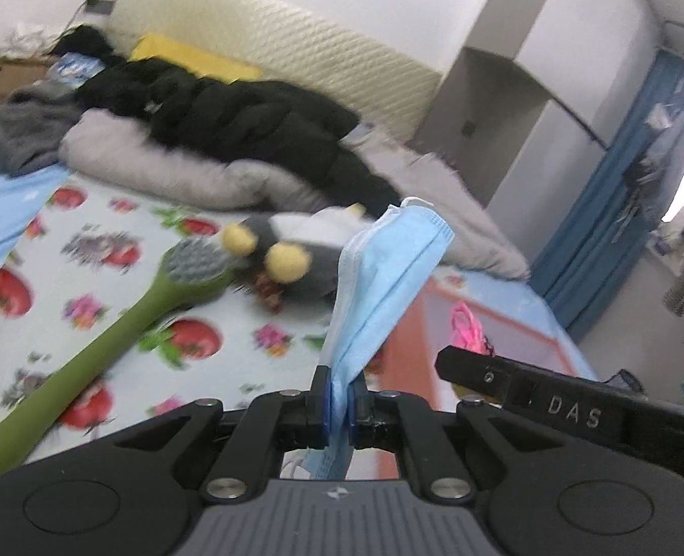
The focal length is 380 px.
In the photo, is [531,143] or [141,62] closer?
[141,62]

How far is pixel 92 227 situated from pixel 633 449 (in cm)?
65.4

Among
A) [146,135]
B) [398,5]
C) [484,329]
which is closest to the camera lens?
[484,329]

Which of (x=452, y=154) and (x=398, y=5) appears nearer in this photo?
(x=398, y=5)

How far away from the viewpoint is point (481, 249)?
1.027 metres

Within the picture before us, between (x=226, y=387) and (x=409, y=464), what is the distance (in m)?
0.379

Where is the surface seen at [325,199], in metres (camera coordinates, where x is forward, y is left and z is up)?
(0.758, 0.033, 0.159)

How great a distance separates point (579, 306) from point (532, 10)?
72.22 inches

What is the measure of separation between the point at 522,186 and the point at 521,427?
2.308 metres

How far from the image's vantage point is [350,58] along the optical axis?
178.9 cm

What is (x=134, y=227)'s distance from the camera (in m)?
0.551

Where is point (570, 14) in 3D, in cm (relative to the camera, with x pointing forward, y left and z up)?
(137.0, -120.9, 140.8)

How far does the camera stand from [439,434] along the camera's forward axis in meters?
0.077

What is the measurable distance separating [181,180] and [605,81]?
7.788 ft

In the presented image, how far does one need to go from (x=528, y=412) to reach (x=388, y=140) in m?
1.360

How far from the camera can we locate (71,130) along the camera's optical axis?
0.602 meters

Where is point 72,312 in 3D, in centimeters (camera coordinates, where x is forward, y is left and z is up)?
(37.5, 32.7, -4.0)

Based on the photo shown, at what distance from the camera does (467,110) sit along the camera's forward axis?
2147 millimetres

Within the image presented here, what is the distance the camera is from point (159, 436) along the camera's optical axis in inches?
2.93

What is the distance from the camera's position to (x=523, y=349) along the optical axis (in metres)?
0.604

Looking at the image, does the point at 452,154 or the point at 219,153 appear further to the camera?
the point at 452,154

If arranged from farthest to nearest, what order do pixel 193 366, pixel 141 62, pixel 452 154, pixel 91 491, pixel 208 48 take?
pixel 452 154, pixel 208 48, pixel 141 62, pixel 193 366, pixel 91 491

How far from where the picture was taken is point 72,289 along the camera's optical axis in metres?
0.399
